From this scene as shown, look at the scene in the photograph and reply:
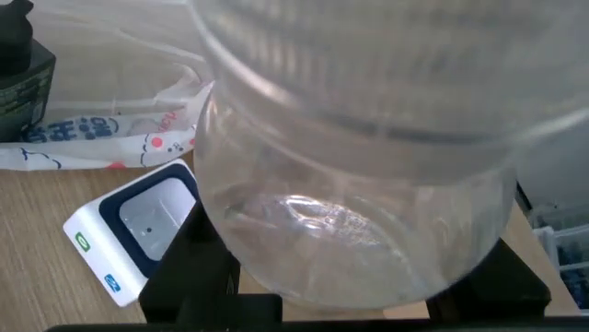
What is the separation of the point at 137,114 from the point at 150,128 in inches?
0.99

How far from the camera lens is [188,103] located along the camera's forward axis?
0.417 m

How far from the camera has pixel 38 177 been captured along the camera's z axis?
29.0 centimetres

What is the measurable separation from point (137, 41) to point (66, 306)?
0.307 metres

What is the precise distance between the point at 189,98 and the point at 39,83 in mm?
185

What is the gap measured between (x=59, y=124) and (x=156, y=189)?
0.418 ft

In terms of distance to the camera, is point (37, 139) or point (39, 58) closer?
point (39, 58)

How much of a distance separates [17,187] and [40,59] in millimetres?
125

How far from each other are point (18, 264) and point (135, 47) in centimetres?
27.3

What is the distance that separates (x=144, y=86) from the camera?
1.309ft

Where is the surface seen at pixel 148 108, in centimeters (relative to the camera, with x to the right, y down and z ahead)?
(-19.0, -7.4, 39.4)

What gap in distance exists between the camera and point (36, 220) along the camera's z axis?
27.5cm

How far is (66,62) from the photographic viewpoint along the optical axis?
343mm

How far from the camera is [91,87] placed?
0.355m

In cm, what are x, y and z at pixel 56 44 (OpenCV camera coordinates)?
(-27.0, -13.6, 33.9)

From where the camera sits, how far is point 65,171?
306mm

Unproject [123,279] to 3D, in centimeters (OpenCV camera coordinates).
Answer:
(-14.9, 10.2, 26.3)

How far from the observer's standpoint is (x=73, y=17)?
1.077ft

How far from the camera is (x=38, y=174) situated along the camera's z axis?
0.291m
